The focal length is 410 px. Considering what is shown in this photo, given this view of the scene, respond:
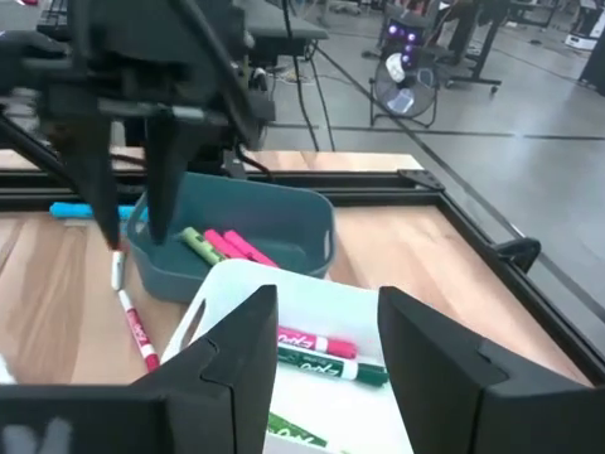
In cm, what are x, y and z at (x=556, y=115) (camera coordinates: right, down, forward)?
(267.7, -117.7, 436.1)

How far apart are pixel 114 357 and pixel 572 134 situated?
4.63 meters

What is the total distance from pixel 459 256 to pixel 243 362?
543 mm

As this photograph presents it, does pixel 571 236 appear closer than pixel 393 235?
No

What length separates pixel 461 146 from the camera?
330.0cm

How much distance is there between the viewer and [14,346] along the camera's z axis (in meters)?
0.35

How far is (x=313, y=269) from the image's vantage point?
1.564ft

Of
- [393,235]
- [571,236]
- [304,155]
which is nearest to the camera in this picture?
[393,235]

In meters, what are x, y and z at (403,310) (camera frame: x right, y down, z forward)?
(0.022, 0.018, 0.089)

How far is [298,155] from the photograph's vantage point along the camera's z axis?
0.72 m

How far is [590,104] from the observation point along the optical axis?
4.90 metres

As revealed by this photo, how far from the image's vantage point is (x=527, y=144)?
357.7 cm

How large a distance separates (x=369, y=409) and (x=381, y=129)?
10.306 ft

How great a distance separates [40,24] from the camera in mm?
833

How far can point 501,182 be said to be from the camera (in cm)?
289.9

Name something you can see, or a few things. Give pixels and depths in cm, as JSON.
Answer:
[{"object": "teal bin", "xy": [262, 221], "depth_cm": 48.7}]

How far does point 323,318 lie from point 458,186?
2.58 metres

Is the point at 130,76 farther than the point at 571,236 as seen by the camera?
No
